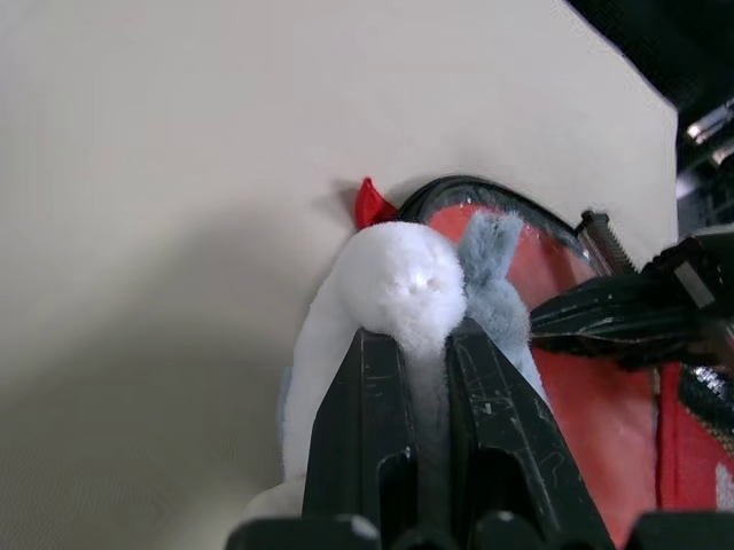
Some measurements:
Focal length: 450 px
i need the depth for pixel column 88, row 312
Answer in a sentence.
The distance from the camera to pixel column 88, row 312 is 5.0 in.
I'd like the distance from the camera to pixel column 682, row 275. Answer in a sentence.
The camera depth at pixel column 682, row 275 is 7.0 in.
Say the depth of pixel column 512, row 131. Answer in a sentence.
The camera's distance to pixel column 512, row 131 comes out to 12.0 in.
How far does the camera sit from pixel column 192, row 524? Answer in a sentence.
Seen from the camera, pixel column 192, row 524 lies at a depth of 4.6 in.
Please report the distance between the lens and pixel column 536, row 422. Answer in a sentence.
The photo places pixel column 536, row 422 at a depth of 2.5 in.
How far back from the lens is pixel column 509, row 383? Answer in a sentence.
The camera sees pixel column 509, row 383 at a depth of 2.7 in.
